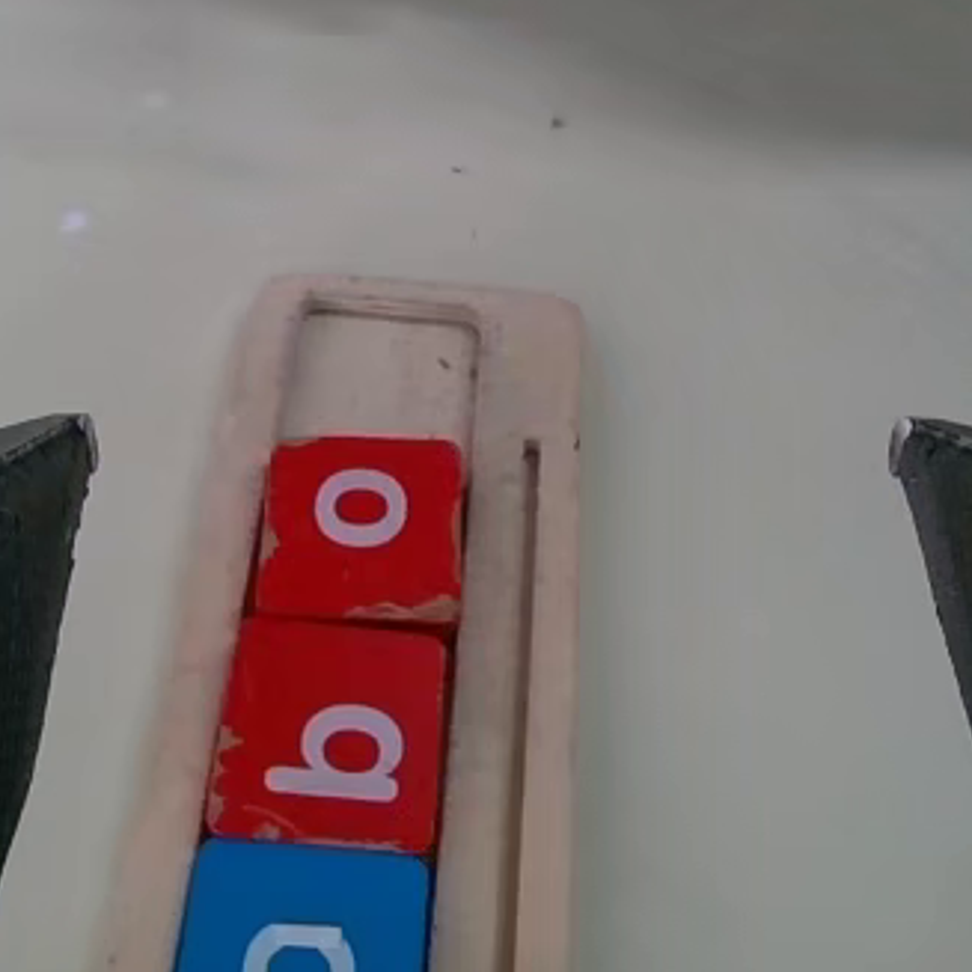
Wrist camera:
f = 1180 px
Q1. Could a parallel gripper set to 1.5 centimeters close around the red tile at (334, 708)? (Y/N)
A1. N

